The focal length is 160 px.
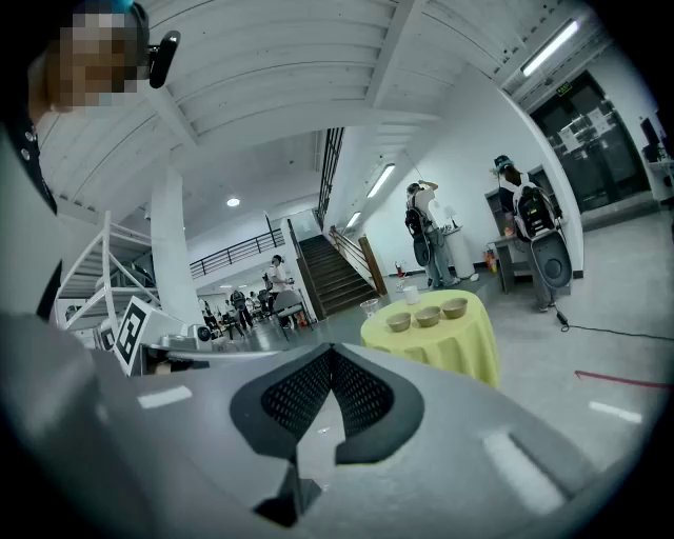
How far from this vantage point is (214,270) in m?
6.13

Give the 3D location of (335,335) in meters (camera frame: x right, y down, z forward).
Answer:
(0.023, 0.947, 2.056)

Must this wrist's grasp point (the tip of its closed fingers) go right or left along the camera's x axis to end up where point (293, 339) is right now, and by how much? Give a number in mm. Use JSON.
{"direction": "left", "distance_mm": 643}

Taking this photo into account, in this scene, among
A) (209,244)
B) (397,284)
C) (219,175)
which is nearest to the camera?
(397,284)

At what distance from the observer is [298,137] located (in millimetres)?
4467

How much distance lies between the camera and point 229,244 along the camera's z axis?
6.50 meters

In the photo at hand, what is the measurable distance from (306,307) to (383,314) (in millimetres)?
2311

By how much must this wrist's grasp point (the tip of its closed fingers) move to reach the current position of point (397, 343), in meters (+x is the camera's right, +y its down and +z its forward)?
(0.249, 0.243, 0.438)

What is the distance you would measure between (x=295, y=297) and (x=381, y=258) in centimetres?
399.8

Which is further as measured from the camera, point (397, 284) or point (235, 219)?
point (235, 219)

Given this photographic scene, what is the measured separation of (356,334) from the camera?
187.2 centimetres

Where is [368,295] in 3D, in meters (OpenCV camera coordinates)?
(0.737, 0.640, 3.344)

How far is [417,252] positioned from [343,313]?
5.595ft

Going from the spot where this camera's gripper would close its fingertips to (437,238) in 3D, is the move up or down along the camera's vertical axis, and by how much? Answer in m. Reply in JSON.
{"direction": "up", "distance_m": 0.450}

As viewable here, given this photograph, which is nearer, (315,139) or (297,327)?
(297,327)

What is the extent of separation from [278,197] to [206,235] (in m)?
3.88

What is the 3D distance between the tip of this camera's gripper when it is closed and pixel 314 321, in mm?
3063

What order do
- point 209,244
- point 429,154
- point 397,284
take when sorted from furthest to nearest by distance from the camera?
point 209,244
point 397,284
point 429,154

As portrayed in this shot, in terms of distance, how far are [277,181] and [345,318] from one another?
6.35 m

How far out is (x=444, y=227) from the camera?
7.279 feet

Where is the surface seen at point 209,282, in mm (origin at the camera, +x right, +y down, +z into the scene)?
(-5487, 755, 5959)

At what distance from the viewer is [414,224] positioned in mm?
2235

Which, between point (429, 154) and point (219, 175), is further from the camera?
point (219, 175)

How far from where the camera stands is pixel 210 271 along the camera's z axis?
611.3 cm

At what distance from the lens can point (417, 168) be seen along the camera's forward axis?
8.550ft

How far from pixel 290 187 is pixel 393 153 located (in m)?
5.42

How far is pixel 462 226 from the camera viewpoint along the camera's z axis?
2.08 metres
